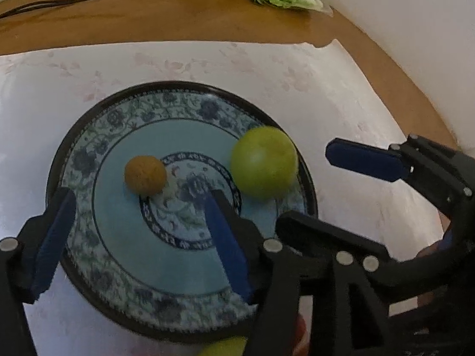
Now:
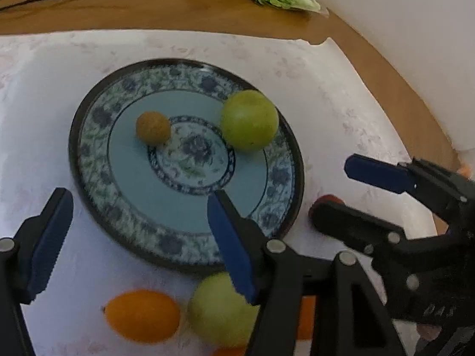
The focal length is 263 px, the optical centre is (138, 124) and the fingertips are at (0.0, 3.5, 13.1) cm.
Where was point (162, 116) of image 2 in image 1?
[156, 160]
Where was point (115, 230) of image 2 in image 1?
[105, 301]
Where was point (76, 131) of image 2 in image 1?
[55, 179]
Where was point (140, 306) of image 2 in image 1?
out of view
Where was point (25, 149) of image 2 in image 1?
[2, 200]
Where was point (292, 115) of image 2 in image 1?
[302, 137]
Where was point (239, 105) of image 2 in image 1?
[253, 147]
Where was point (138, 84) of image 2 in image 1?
[126, 116]
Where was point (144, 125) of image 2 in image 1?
[135, 175]
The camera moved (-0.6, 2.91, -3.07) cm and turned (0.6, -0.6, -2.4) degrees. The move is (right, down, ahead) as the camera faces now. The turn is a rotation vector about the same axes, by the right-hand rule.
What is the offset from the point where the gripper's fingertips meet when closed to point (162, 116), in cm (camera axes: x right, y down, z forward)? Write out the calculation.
Same point in image 1: (156, 160)
Lens distortion: small
With the camera's turn undone = (156, 160) rotated by (-0.6, 0.6, 2.4) degrees = (157, 164)
Parallax in y = 164 - 116 = 48 px
Pixels from centre = 164 - 124 = 40 px
Depth = (focal length * move down - pixels from centre * move ahead) / parallax = (263 * 2.91 - 40 * (-3.07)) / 48 = (765.33 - (-122.8)) / 48 = 888.13 / 48 = 18.5 cm
Right of the camera = (x - centre x) * depth / focal length = (162 - 138) * 18.5 / 263 = 1.7 cm
Down from the camera = (y - centre y) * depth / focal length = (116 - 124) * 18.5 / 263 = -0.6 cm
Offset = (right, down, depth) - fingertips = (1.7, -0.6, 18.5) - (0.0, 3.5, 13.1) = (1.7, -4.1, 5.4) cm
Would closing now pinch that exact spot? no
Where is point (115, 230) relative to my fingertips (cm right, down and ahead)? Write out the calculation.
Same point in image 1: (105, 301)
Lens distortion: too large to triangulate
Estimated depth ~ 13.6 cm
Right of the camera ~ -1.3 cm
Down from the camera ~ 5.8 cm
Offset = (right, down, depth) - fingertips = (-1.3, 5.8, 13.6) - (0.0, 3.5, 13.1) = (-1.3, 2.3, 0.5) cm
Would closing now pinch that exact spot? no
